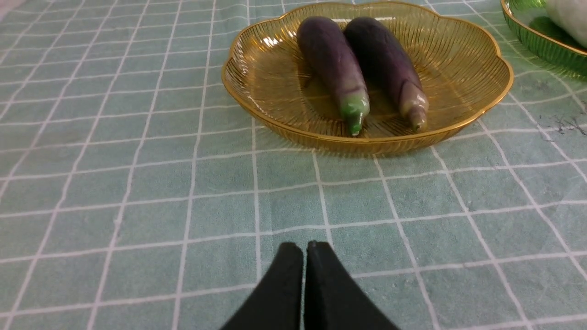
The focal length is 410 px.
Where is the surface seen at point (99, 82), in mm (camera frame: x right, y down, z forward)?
(-204, -92, 435)

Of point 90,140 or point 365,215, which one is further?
point 90,140

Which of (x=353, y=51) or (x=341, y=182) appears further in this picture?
(x=353, y=51)

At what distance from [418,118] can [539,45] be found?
0.167 m

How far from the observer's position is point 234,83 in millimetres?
368

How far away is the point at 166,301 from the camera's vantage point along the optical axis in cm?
24.3

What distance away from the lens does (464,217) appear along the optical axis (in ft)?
0.919

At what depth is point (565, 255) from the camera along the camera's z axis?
0.837 feet

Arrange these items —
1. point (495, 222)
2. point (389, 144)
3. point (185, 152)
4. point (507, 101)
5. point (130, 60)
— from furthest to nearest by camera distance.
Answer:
point (130, 60), point (507, 101), point (185, 152), point (389, 144), point (495, 222)

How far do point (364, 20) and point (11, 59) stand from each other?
0.405 meters

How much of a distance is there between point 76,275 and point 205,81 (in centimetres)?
23.5

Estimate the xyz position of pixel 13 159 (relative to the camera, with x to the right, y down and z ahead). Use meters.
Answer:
(-0.234, -0.009, 0.346)

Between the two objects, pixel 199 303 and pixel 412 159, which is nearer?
pixel 199 303

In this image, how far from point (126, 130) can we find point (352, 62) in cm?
21.0

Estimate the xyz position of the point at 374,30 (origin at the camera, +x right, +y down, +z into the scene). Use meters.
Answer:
(0.076, -0.134, 0.396)

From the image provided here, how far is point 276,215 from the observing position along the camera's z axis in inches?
11.34

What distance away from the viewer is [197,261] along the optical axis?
0.262 meters

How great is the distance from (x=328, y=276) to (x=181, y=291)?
0.177 metres

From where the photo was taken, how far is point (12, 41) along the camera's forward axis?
0.518 m

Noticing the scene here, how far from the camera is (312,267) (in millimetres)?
99

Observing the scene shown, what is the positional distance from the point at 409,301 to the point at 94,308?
0.182 meters

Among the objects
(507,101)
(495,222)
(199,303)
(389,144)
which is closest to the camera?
(199,303)

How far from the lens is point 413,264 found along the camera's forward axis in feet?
0.834
